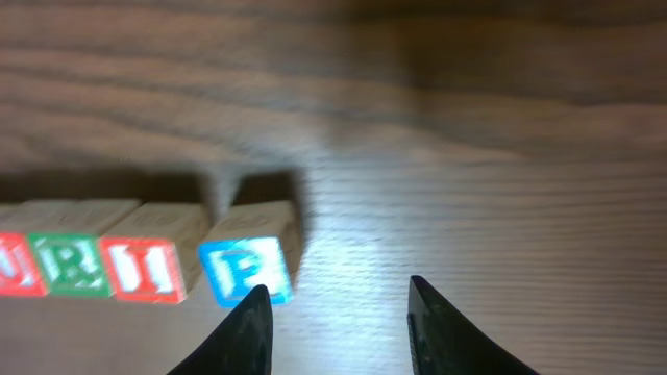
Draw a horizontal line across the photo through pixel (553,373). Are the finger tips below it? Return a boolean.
false
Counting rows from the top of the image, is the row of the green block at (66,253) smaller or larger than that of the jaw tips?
smaller
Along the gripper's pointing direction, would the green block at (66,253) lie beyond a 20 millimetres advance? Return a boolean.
true
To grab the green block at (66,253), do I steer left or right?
left
